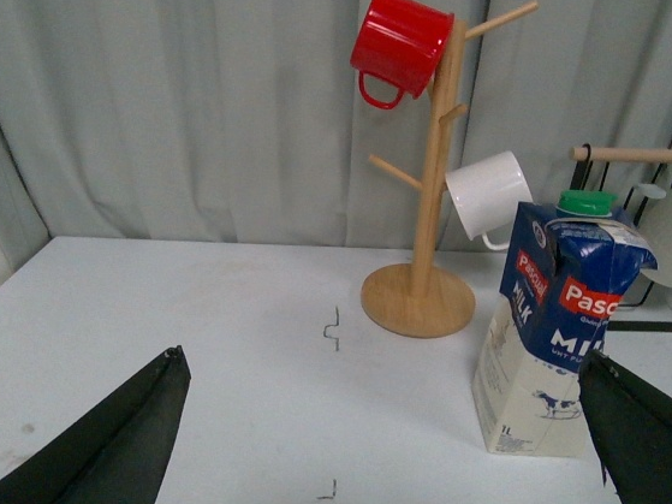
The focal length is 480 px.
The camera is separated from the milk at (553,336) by 29 centimetres.
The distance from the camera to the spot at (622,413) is 9 centimetres.
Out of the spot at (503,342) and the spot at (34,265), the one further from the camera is the spot at (34,265).
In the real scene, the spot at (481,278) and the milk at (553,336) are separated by 30 centimetres, point to point.
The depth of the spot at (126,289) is 55 centimetres.
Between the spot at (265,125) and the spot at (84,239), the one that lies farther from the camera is the spot at (84,239).
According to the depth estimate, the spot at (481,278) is 59 centimetres from the camera.
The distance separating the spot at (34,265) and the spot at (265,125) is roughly 35 centimetres.
